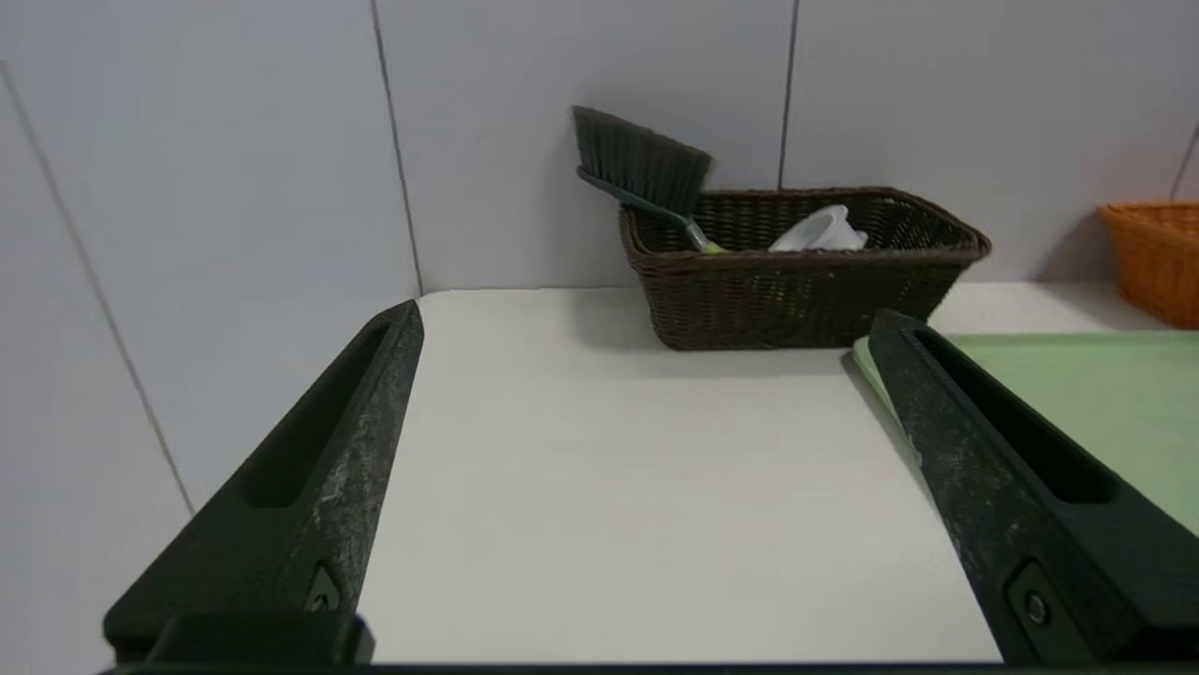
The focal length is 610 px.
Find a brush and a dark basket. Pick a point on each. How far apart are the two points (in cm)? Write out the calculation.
Brush: at (639, 165), depth ≈ 57.0 cm
Dark basket: at (751, 298), depth ≈ 49.8 cm
Difference in the image plane ≈ 15.7 cm
Depth difference = 57.0 - 49.8 = 7.2 cm
Distance = √(difference in the image plane² + depth difference²) = √(15.7² + 7.2²) = 17.3 cm
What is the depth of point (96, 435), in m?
0.28
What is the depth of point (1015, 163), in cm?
60.8
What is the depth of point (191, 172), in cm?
34.0
